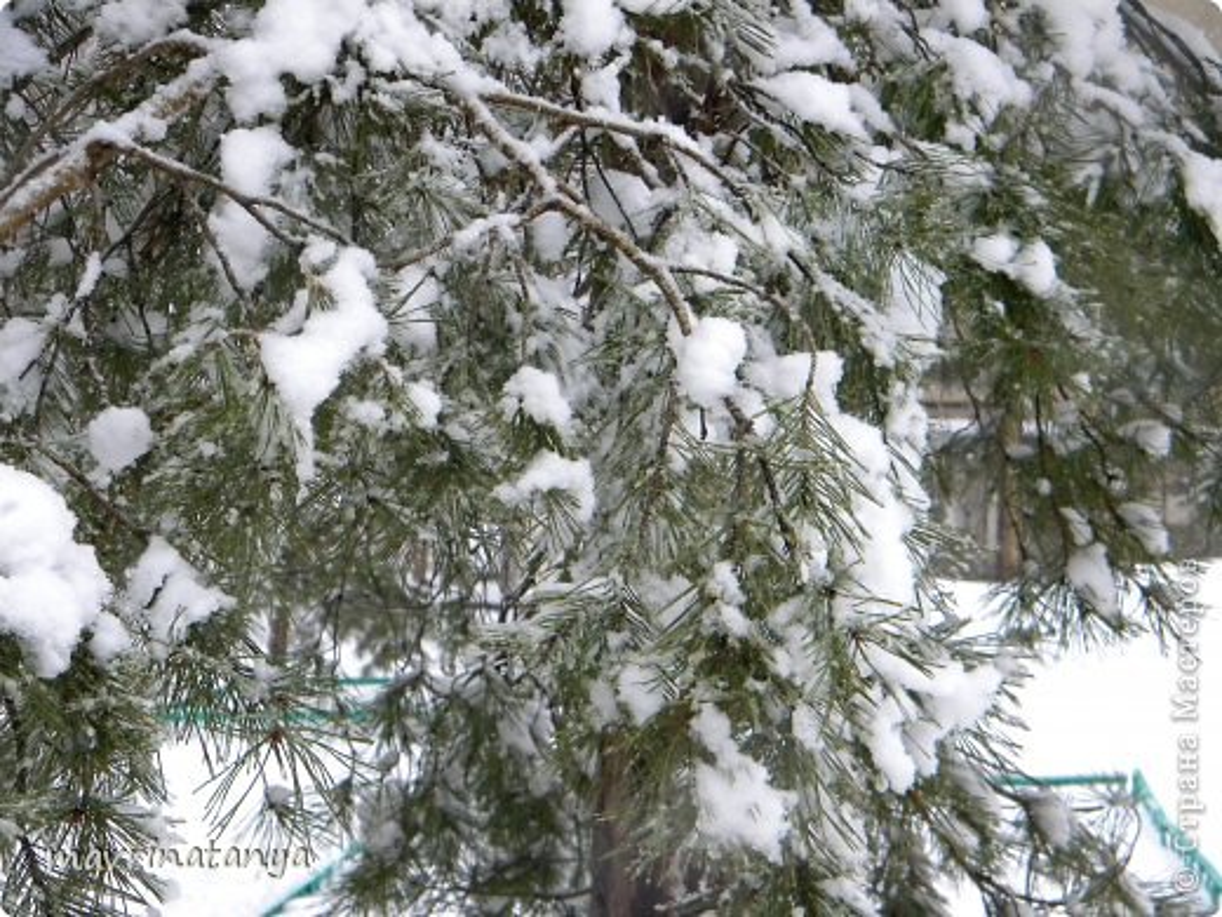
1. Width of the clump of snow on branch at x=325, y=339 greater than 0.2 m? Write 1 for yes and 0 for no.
0
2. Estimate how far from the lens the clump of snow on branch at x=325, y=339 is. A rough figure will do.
1.4 m.
